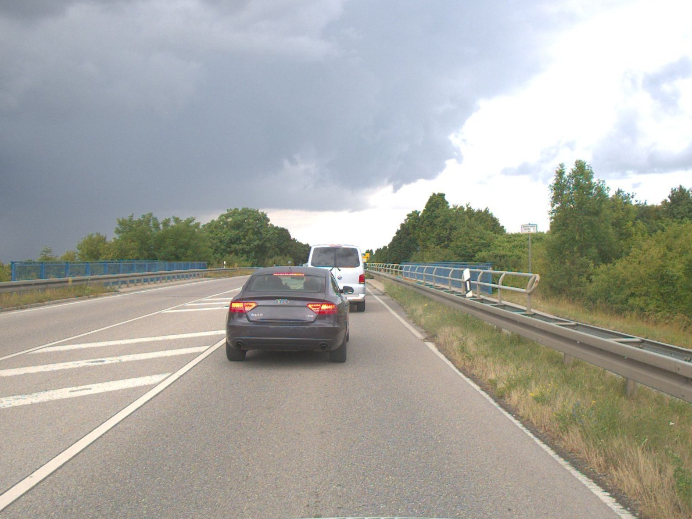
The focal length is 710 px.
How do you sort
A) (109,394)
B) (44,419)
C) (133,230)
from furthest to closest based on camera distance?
1. (133,230)
2. (109,394)
3. (44,419)

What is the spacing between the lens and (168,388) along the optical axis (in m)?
8.50

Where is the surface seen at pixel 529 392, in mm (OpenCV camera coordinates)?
(1959, 1357, 7582)

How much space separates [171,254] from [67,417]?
51.9m

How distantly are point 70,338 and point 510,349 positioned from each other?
848cm

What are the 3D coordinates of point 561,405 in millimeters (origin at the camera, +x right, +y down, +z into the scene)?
(2040, 1319, 6730)

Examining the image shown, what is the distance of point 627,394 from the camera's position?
7237mm

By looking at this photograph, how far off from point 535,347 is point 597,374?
6.81 feet

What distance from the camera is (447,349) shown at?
39.9ft

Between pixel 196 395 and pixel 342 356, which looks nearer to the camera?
pixel 196 395

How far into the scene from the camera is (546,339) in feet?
29.9

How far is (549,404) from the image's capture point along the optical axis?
697 centimetres

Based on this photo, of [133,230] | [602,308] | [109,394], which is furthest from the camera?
[133,230]

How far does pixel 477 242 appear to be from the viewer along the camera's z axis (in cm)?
6064

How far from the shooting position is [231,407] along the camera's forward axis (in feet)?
24.4

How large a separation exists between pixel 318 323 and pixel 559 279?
15.6 meters

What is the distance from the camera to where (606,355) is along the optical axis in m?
7.18

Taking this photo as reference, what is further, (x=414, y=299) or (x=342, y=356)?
(x=414, y=299)

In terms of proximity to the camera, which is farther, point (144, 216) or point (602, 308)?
point (144, 216)

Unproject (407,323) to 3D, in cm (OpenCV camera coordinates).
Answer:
(151, 152, 1750)

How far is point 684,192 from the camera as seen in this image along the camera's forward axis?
78.4m

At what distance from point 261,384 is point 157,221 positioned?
51594 mm

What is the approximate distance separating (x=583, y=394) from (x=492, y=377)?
7.05ft
